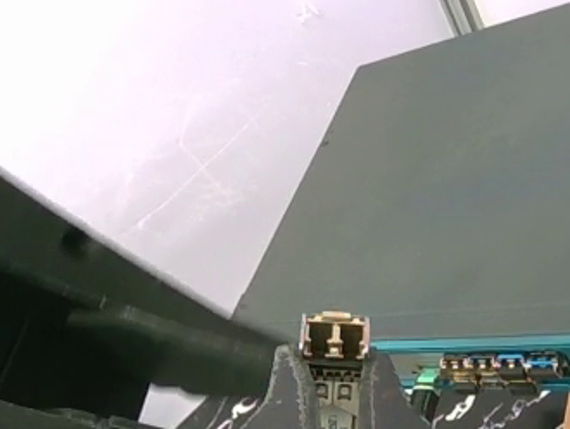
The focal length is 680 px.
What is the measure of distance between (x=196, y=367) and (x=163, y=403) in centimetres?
74.1

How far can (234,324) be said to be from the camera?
0.17 m

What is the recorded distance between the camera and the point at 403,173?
43.2 centimetres

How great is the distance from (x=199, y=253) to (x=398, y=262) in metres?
0.51

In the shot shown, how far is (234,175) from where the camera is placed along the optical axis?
0.84m

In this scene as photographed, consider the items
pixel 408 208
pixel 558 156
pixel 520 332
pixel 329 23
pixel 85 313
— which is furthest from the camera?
pixel 329 23

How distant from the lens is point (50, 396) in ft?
0.59

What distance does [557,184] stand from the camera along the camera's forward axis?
0.35 metres

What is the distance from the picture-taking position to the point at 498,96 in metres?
0.43

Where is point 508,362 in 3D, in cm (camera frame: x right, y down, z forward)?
(10.2, 6.7, 29.6)

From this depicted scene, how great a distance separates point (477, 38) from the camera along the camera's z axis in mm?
500

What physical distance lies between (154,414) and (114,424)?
76.3 centimetres

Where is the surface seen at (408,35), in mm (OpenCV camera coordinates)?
(160, -230, 886)

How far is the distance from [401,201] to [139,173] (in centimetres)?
44.2

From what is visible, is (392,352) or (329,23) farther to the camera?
(329,23)

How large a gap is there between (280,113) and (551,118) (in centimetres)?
48.4

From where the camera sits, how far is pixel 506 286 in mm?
317

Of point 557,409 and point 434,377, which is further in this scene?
point 557,409

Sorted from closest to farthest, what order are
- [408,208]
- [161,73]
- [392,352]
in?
[392,352]
[408,208]
[161,73]

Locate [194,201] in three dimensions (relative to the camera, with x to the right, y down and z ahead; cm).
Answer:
(-10.6, -1.4, 82.6)

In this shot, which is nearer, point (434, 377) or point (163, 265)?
point (434, 377)

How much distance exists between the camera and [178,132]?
791 millimetres

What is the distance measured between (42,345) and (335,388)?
3.44 inches
